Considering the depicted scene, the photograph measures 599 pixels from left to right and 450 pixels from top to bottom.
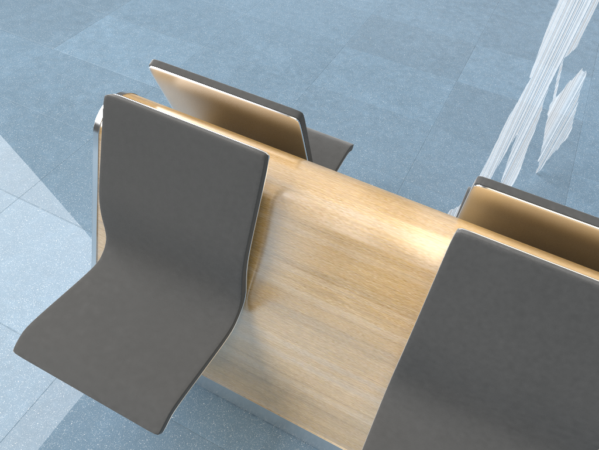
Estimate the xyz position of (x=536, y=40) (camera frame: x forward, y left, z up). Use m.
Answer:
(3.51, -1.60, 1.24)

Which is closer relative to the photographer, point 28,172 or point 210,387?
point 210,387

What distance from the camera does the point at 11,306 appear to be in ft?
6.40

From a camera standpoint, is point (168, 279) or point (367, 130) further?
point (367, 130)

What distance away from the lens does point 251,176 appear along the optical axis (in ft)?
4.22

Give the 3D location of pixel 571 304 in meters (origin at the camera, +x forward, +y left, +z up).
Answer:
(1.09, -0.57, -0.17)

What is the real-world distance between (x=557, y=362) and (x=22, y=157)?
2.39 metres

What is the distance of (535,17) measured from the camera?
12.2 feet

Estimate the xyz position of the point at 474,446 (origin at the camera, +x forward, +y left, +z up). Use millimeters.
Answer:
(1337, -452, -569)

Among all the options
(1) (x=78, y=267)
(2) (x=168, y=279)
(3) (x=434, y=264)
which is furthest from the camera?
(1) (x=78, y=267)

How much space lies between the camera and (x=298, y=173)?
1375 millimetres

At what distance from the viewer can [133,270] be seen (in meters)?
1.62

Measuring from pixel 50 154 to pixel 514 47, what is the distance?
114 inches

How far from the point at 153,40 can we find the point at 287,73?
884mm

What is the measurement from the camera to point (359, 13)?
142 inches

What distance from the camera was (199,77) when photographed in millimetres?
1455

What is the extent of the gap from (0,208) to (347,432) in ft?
5.72

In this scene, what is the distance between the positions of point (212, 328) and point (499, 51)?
9.28 feet

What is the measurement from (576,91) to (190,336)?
189 centimetres

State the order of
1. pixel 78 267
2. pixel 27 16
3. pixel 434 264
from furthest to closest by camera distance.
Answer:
pixel 27 16 > pixel 78 267 > pixel 434 264

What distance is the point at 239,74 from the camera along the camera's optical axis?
9.95 feet

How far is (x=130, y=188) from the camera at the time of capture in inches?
57.4

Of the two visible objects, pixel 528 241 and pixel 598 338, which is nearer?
pixel 598 338
